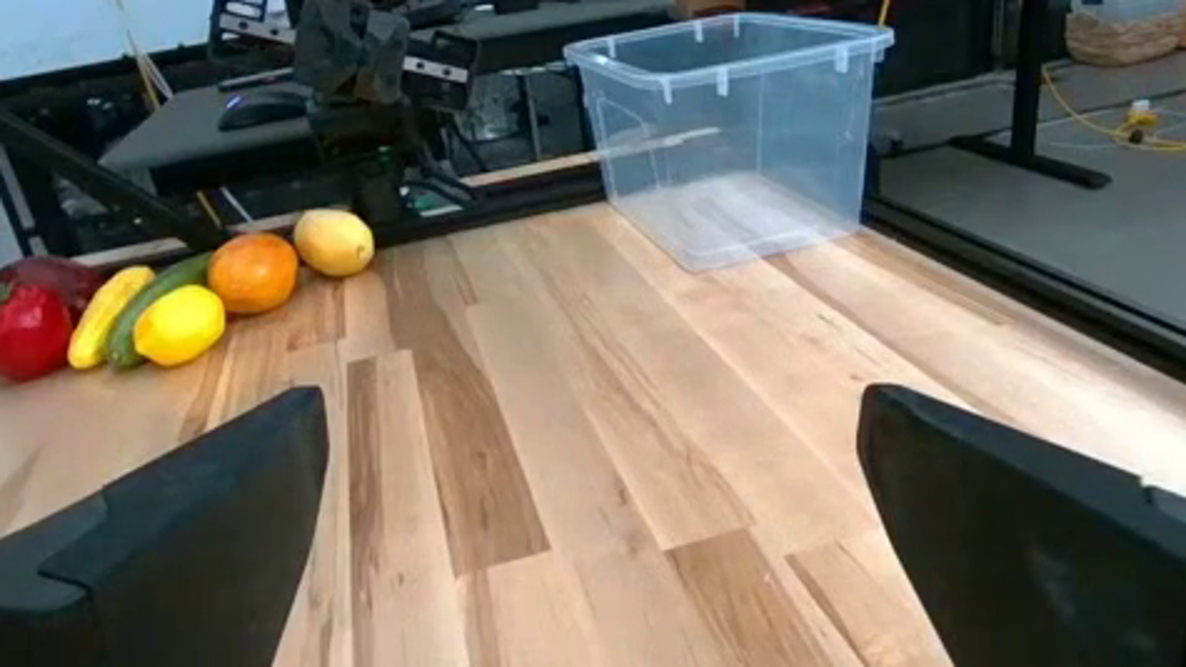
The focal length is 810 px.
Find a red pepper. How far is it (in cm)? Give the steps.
Position in the image: (21, 326)
Edge pixels: (8, 379), (28, 286)
Size in the image = √((28 − 8)² + (379 − 286)²) = 95 px
Physical size ≈ 6.8 cm
Distance = focal length × physical size ÷ size in the image = 810 × 6.8 ÷ 95 = 58.0 cm
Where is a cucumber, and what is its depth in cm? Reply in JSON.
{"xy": [186, 276], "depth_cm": 63.8}
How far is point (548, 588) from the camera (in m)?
0.333
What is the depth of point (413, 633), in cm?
32.1
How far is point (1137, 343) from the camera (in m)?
0.421
